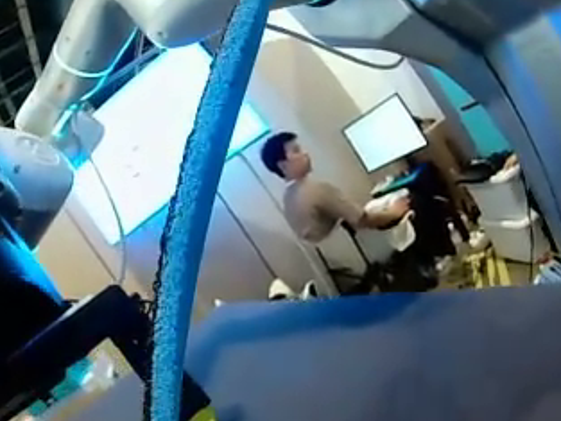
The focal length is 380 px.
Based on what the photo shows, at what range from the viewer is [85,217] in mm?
2093

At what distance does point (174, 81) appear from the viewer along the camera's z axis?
5.835 feet

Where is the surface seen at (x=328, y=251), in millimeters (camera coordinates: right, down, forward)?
(281, 226, 2177)

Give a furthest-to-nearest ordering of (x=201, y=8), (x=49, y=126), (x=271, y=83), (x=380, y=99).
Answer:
(x=380, y=99) → (x=271, y=83) → (x=49, y=126) → (x=201, y=8)

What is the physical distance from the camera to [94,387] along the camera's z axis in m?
1.355

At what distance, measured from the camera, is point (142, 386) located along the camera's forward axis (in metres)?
0.681

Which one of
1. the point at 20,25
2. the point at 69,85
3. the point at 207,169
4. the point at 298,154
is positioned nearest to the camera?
the point at 207,169

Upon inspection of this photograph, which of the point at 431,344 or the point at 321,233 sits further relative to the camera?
the point at 321,233

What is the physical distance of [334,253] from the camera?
85.15 inches

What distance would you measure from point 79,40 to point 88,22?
1.44 inches

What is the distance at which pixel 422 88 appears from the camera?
2.717m

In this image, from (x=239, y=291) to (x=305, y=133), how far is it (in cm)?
115.9

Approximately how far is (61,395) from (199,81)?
5.289ft

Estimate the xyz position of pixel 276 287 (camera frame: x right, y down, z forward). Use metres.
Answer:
(-0.016, 0.408, 2.006)

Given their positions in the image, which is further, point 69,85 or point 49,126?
point 49,126

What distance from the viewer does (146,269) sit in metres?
2.076

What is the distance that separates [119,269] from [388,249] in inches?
61.96

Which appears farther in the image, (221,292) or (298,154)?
(221,292)

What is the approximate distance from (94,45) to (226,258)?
1.825 m

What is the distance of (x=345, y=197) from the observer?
1.948 m

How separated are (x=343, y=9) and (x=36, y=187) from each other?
0.492m

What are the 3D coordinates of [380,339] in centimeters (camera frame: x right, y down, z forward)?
(10.9, 12.4, 36.8)

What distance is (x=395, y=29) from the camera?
1.600 feet
